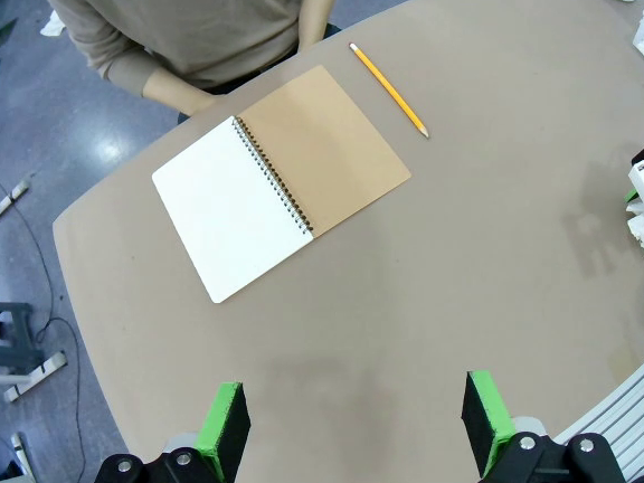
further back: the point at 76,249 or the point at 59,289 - the point at 59,289
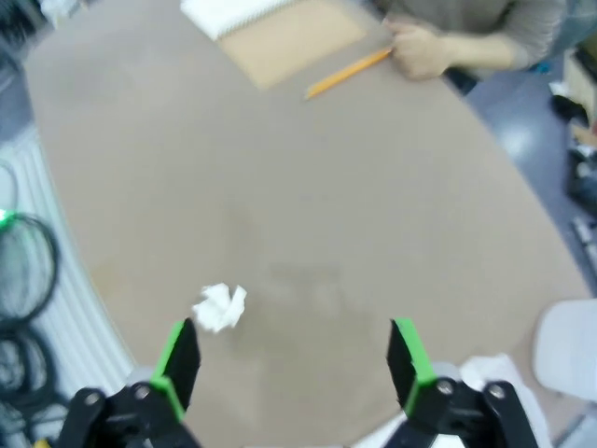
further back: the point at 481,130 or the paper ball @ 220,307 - the point at 481,130
